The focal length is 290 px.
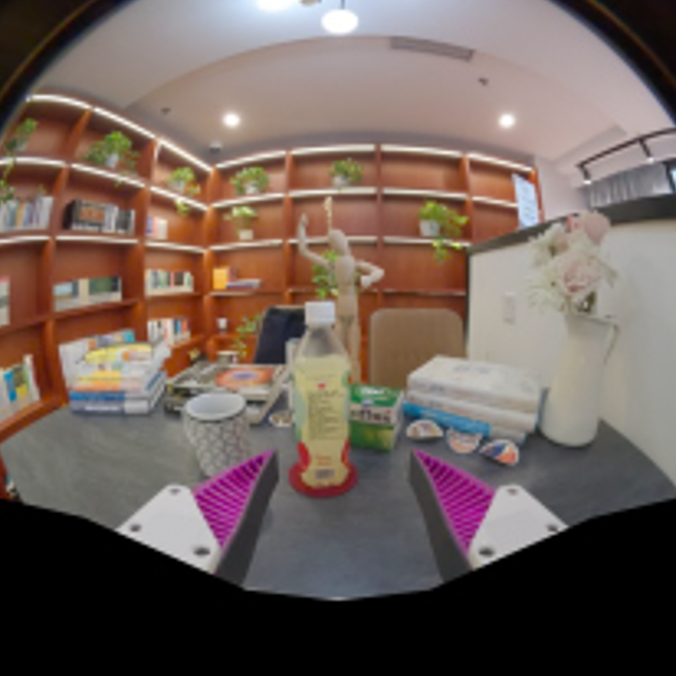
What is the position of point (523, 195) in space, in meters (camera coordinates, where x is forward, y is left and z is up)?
(0.721, -0.624, 0.483)

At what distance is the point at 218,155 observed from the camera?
2.240m

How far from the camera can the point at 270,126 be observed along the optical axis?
1919mm

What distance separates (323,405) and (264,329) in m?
0.968

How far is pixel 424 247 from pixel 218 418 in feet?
7.780

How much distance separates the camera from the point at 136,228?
154.5 centimetres

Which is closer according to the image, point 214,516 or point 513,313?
point 214,516

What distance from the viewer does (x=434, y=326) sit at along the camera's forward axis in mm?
1087

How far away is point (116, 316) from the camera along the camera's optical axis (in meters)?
1.587

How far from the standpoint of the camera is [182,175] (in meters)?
1.875

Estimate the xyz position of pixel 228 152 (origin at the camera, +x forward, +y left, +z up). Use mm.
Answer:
(2227, 1085, 1826)

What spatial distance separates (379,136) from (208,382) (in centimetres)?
253.1

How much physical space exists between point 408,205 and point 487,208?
0.760 m

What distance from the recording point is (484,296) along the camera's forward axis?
111.6 centimetres

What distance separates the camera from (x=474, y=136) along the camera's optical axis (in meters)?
1.845

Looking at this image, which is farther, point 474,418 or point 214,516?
point 474,418

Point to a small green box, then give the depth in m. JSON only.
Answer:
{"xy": [375, 415], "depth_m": 0.381}

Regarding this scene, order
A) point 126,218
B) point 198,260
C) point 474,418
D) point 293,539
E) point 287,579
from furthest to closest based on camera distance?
point 198,260 > point 126,218 > point 474,418 > point 293,539 > point 287,579
